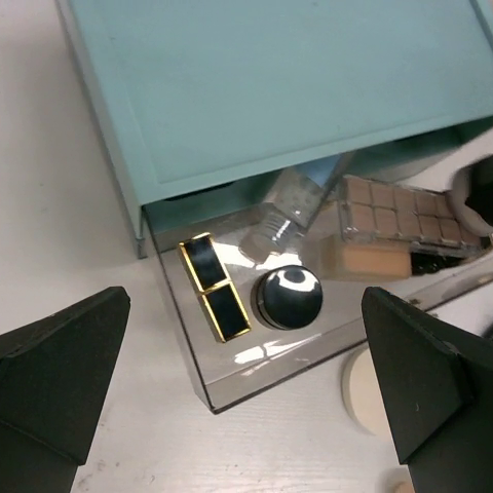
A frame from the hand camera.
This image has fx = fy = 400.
What is the distance between the palette located at (379, 211) and the black round compact located at (288, 295), measured point to point? [cm] Tell me briefly.
Answer: Straight line: 9.6 cm.
What does the black round compact measure across? [cm] Tell me briefly.
Answer: roughly 4.8 cm
I want to know how far the palette located at (379, 211) is from the camera. [cm] Answer in a sentence.
Answer: I'd say 30.3 cm.
